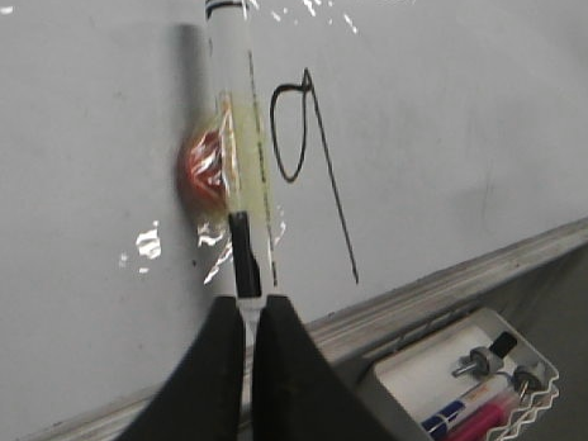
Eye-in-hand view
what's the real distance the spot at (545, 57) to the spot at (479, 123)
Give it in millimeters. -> 134 millimeters
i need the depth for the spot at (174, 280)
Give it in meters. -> 0.212 meters
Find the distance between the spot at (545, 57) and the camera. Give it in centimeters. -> 47.9 centimeters
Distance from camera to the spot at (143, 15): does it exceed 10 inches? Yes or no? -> no
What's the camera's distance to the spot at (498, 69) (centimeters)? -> 41.7 centimeters
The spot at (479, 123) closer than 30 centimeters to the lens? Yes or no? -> no
